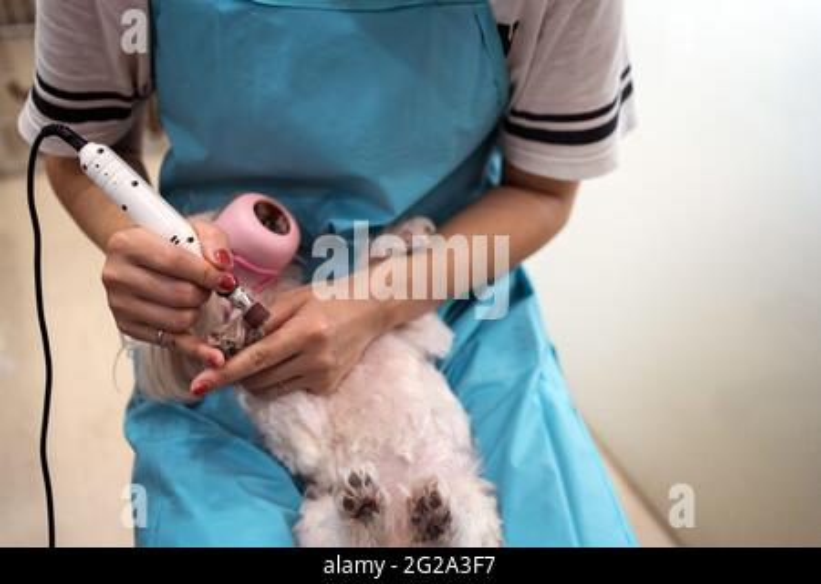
Question: I'm curious how long the electric nail grinder seen at (155, 212) is. Tell me briefly.
Answer: My estimate is 185 mm.

Question: Tell me if the electric nail grinder seen at (155, 212) would slide into a 51 mm opening without touching the sides.
Answer: yep

Question: How far back from the lens is the electric nail grinder seen at (155, 212)? Tell me briefly.
Answer: Roughly 801 mm.

